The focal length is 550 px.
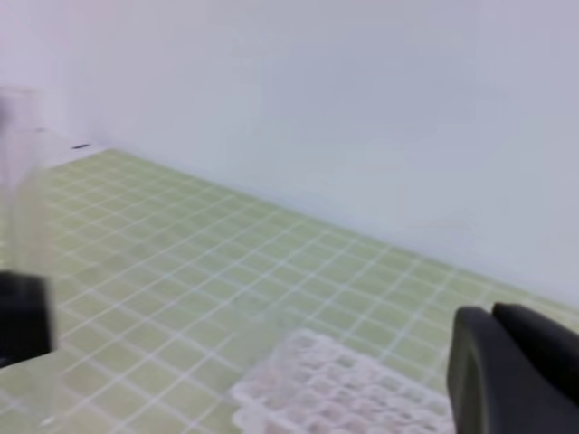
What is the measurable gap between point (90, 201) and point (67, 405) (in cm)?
44.0

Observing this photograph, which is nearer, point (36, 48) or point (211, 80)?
point (211, 80)

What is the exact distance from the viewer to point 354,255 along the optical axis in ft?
2.486

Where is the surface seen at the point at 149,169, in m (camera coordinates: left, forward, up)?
(0.235, 0.994, 0.114)

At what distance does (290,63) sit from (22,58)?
673 millimetres

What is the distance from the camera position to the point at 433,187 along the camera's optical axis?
73.3cm

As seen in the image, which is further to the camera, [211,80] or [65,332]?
[211,80]

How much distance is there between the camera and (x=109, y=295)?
643 millimetres

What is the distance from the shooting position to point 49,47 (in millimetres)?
1086

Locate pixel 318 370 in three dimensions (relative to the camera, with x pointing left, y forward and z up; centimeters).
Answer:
(-3.4, 47.7, -11.9)

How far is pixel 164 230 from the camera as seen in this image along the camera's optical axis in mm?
794

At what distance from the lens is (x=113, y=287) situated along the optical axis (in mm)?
657

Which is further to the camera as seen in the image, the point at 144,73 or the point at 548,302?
the point at 144,73

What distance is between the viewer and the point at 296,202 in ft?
2.868

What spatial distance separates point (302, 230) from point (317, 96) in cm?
19.4

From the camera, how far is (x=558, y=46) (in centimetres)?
58.8

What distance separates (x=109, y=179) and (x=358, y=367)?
0.612 meters

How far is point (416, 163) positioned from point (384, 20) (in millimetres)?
185

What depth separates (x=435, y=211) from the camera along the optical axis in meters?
0.743

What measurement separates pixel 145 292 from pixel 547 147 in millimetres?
494

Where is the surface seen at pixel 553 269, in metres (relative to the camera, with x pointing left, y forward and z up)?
(-0.332, 0.674, -0.046)

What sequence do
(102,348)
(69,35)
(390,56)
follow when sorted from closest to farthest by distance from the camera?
1. (102,348)
2. (390,56)
3. (69,35)

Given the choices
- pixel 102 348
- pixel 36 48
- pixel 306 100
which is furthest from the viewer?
pixel 36 48
